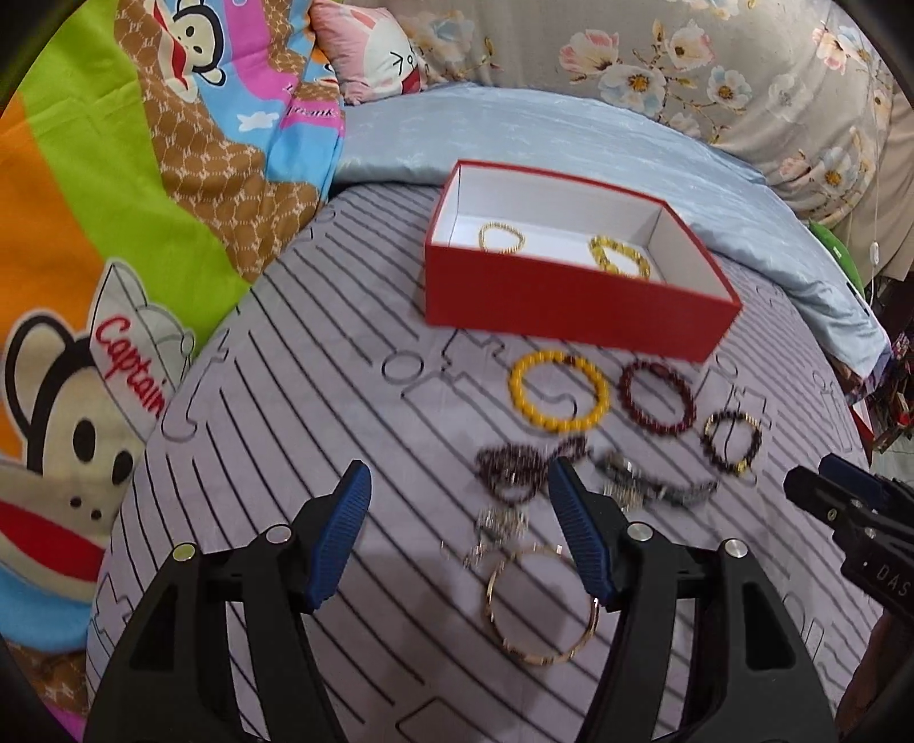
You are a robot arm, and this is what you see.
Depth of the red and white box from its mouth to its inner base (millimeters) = 63
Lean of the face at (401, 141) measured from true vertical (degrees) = 89
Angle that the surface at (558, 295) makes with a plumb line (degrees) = 1
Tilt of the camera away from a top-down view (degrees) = 38
